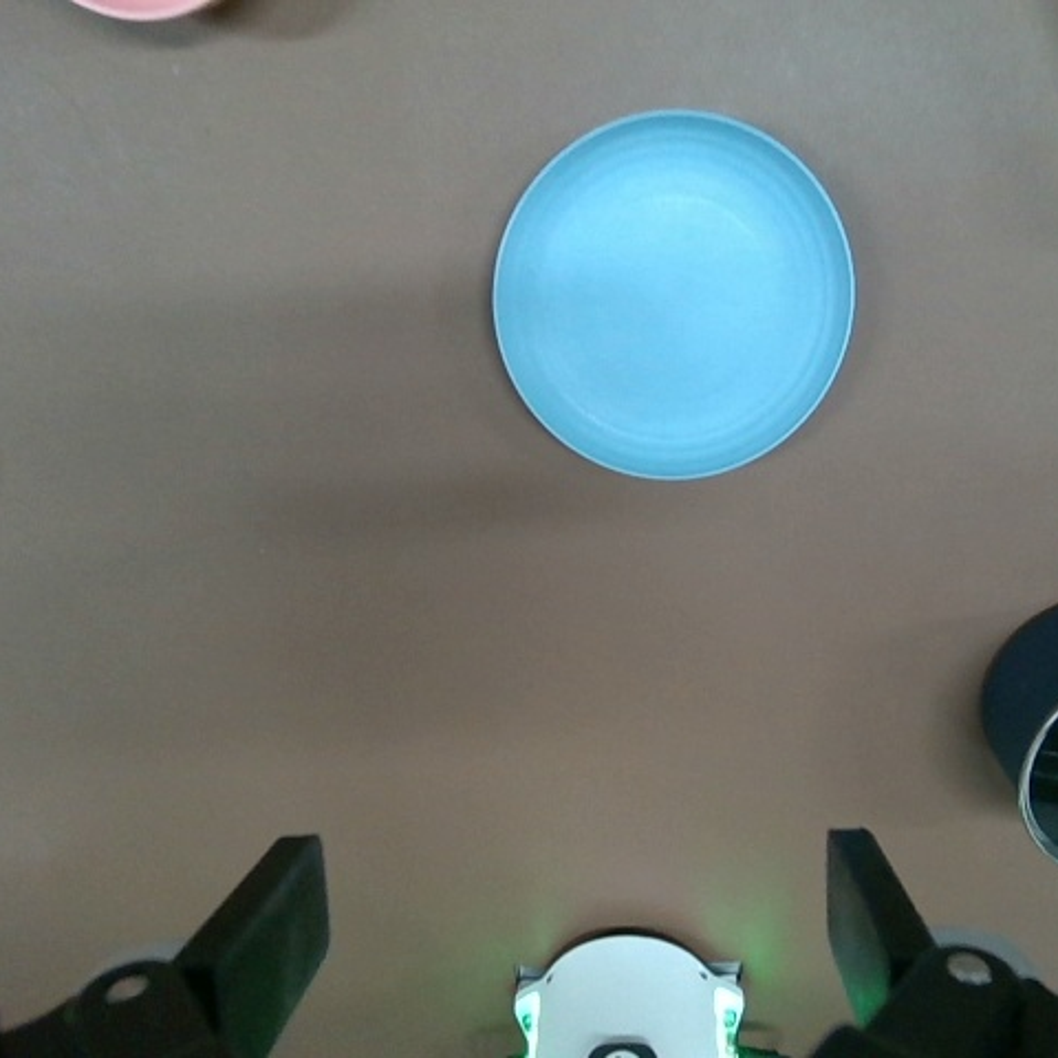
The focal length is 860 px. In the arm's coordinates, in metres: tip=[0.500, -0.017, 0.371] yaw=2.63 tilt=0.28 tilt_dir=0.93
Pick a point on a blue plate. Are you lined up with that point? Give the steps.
Blue plate: pixel (677, 285)
Where the gripper would land: (632, 391)
Gap right in the picture: about 0.027 m
Gap up in the picture: about 0.061 m
Picture right, in the arm's axes = (cos(yaw), sin(yaw)) = (cos(2.63), sin(2.63)) = (-0.872, 0.490)
Picture up, in the arm's axes = (-sin(yaw), cos(yaw)) = (-0.490, -0.872)
Move = gap right * picture right + gap up * picture up = 0.027 * (-0.872, 0.490) + 0.061 * (-0.490, -0.872) = (-0.053, -0.040) m
Target = tip + move = (0.500, -0.017) + (-0.053, -0.040) = (0.447, -0.057) m
Length of the move = sqrt((-0.053)^2 + (-0.040)^2) = 0.066 m
Lined up (within 0.02 m)? 0.066 >= 0.02, so no
